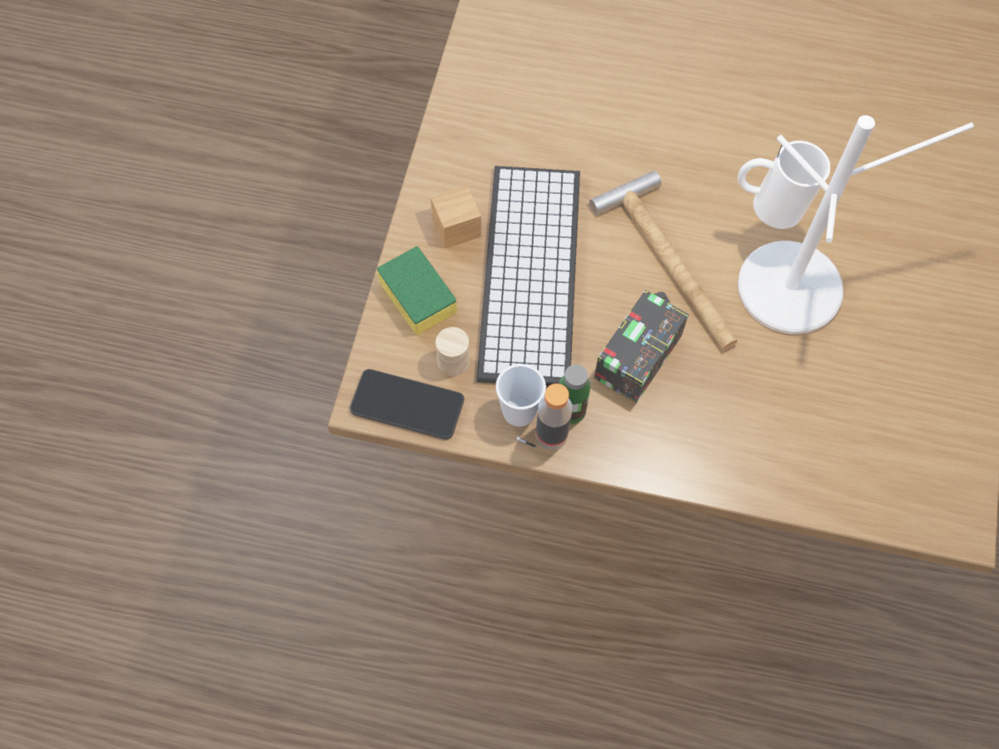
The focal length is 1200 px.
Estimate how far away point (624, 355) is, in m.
1.62
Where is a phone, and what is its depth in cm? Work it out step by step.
Location: (407, 404)
Edges: (356, 390), (458, 417)
Size in the image = √((458 - 356)² + (417 - 390)²) = 106 px
True size ≈ 14.6 cm
Depth = focal length · true size / size in the image = 1200 · 14.6 / 106 = 165.3 cm
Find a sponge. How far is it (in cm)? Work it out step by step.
Location: (417, 290)
Edges: (395, 258), (439, 321)
Size in the image = √((439 - 395)² + (321 - 258)²) = 77 px
True size ≈ 11.4 cm
Depth = focal length · true size / size in the image = 1200 · 11.4 / 77 = 177.7 cm
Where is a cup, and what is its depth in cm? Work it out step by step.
Location: (519, 393)
Edges: (520, 364), (520, 425)
Size in the image = 425 - 364 = 61 px
True size ≈ 8.3 cm
Depth = focal length · true size / size in the image = 1200 · 8.3 / 61 = 163.3 cm
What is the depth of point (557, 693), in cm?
231.5
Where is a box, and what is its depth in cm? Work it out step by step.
Location: (640, 346)
Edges: (611, 388), (669, 303)
Size in the image = √((669 - 611)² + (388 - 303)²) = 103 px
True size ≈ 14.1 cm
Depth = focal length · true size / size in the image = 1200 · 14.1 / 103 = 164.3 cm
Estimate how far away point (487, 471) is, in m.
2.51
